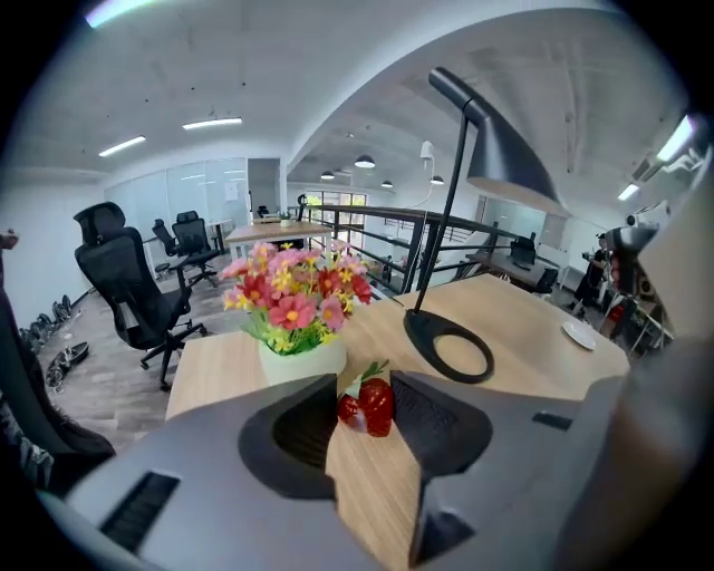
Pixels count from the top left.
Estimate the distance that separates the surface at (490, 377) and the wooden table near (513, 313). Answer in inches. 13.7 inches.
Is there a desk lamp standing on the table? Yes, there is.
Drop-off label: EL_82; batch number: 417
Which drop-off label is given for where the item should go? EL_82
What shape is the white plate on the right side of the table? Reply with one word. Round
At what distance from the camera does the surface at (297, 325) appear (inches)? 4.6 inches.
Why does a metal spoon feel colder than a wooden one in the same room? Metal conducts heat away from your hand faster than wood does.
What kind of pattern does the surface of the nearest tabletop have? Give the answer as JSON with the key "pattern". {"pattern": "wood grain"}
